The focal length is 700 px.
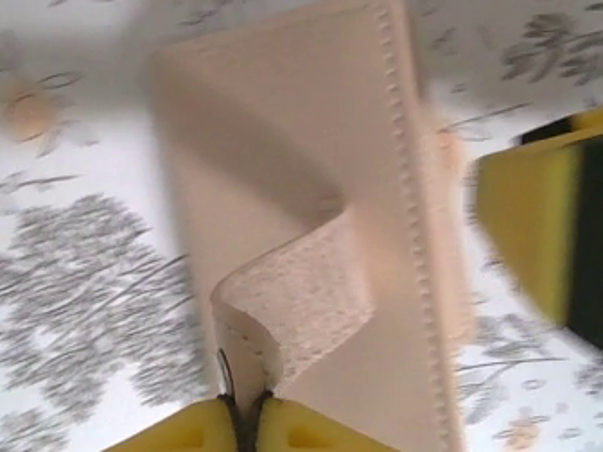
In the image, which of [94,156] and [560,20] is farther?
[560,20]

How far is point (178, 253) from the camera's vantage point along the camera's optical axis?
193mm

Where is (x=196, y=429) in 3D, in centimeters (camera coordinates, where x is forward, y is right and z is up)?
(8.3, -1.2, -2.4)

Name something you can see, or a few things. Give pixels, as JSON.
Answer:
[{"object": "tan cover", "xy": [325, 149]}]

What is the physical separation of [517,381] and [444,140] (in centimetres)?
8.3

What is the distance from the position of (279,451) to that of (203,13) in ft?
0.476

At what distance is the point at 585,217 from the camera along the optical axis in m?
0.128

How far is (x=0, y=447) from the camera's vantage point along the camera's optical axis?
18.0cm

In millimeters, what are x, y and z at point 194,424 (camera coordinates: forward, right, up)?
(84, -13, -24)

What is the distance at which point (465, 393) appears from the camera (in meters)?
0.231

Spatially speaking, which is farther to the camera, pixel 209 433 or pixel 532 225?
pixel 532 225

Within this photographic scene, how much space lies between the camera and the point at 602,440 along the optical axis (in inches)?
9.93

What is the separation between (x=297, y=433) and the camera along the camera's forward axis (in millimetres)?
83

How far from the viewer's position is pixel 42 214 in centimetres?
18.0

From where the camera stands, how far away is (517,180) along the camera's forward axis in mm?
140

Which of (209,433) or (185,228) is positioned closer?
(209,433)

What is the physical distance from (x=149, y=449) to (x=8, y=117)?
0.127m

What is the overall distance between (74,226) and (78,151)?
0.020 meters
